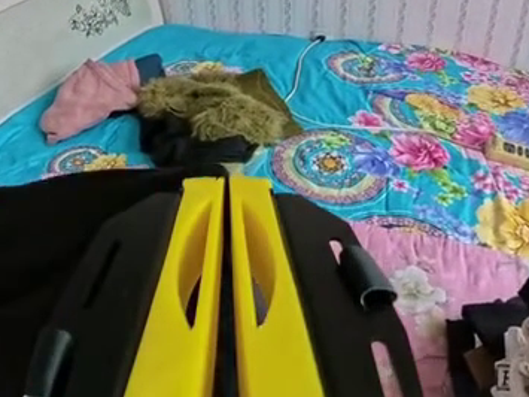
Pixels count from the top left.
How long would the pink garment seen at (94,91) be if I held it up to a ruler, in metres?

0.42 m.

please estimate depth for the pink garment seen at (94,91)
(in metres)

1.50 m.

